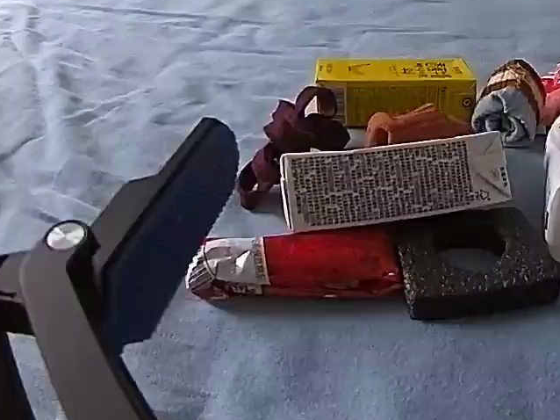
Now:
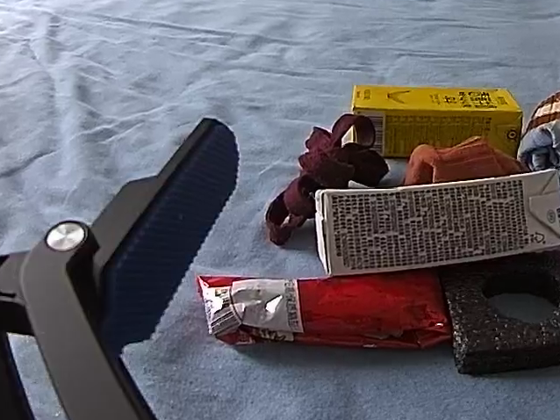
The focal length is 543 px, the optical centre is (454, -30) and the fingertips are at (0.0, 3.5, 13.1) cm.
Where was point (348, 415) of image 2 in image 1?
[311, 358]
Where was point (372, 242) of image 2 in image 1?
[329, 200]
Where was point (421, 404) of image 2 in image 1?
[376, 347]
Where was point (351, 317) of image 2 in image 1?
[312, 269]
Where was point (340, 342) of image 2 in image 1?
[303, 293]
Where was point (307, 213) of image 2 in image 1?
[273, 179]
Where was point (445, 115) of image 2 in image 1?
[403, 85]
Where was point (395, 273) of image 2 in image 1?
[351, 228]
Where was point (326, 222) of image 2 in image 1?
[287, 183]
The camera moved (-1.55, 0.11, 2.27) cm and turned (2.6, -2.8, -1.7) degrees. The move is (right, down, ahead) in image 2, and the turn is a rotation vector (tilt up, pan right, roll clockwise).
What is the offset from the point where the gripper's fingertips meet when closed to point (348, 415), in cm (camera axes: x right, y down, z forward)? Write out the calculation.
Same point in image 1: (311, 358)
Lens distortion: too large to triangulate
Estimated depth ≈ 14.1 cm
Right of the camera ≈ -3.8 cm
Down from the camera ≈ 15.7 cm
Offset = (right, down, depth) − fingertips = (-3.8, 15.7, 14.1) − (0.0, 3.5, 13.1) = (-3.8, 12.2, 1.0) cm
Is that point where the fingertips would close? no
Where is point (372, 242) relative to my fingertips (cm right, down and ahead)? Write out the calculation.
Same point in image 1: (329, 200)
Lens distortion: too large to triangulate
Estimated depth ≈ 20.4 cm
Right of the camera ≈ -3.4 cm
Down from the camera ≈ 11.3 cm
Offset = (right, down, depth) − fingertips = (-3.4, 11.3, 20.4) − (0.0, 3.5, 13.1) = (-3.4, 7.8, 7.3) cm
Is that point where the fingertips would close? no
